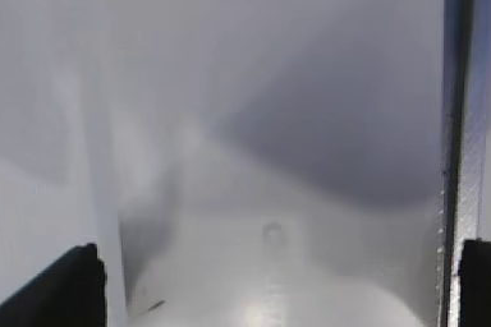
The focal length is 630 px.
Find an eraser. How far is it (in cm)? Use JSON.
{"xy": [279, 188], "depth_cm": 11.9}
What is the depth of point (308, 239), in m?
0.12
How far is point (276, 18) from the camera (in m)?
0.11
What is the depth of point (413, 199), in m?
0.12
